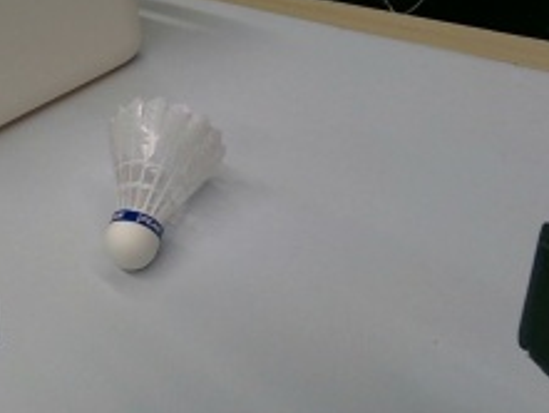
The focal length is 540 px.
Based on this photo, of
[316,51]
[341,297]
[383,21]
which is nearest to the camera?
[341,297]

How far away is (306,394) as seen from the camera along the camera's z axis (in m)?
0.203

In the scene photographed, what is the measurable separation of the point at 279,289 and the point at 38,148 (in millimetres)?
199

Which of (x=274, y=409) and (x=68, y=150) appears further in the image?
(x=68, y=150)

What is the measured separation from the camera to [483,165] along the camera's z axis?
0.988 ft

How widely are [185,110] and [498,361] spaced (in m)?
0.171

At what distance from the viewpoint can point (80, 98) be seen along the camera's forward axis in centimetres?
38.6

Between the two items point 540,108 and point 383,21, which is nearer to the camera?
point 540,108

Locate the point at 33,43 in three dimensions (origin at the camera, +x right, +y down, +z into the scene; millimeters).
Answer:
(-161, -109, 341)

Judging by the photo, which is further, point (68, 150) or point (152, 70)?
point (152, 70)

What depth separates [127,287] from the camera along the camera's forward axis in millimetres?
245

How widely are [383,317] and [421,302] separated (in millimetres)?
18

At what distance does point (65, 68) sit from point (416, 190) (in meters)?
0.252

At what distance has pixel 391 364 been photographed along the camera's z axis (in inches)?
8.35

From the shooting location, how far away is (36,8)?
1.089 ft

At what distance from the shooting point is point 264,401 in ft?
0.659

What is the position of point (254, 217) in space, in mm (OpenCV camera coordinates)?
(-11, 6, 278)

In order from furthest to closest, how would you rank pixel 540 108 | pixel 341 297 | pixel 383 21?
pixel 383 21 → pixel 540 108 → pixel 341 297

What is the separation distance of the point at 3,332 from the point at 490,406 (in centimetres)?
19.6

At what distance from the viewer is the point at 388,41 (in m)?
0.421

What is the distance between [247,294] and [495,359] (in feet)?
0.324

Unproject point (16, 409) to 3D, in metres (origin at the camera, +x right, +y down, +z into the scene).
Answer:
(-0.100, 0.079, 0.200)

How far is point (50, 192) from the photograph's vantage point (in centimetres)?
30.2
